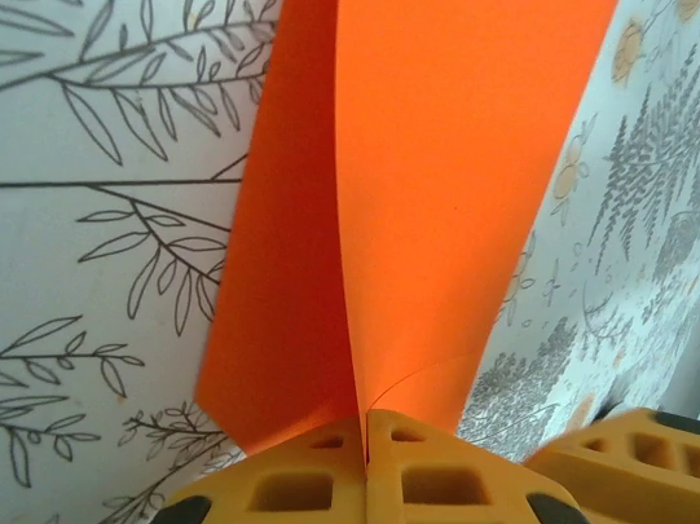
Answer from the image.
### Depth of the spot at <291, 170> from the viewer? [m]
0.076 m

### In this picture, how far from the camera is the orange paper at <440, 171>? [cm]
10.3 cm

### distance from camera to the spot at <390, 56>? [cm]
8.2 cm

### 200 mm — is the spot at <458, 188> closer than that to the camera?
yes

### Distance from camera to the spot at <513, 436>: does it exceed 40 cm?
no

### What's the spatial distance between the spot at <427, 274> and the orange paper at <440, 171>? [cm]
2.4 cm

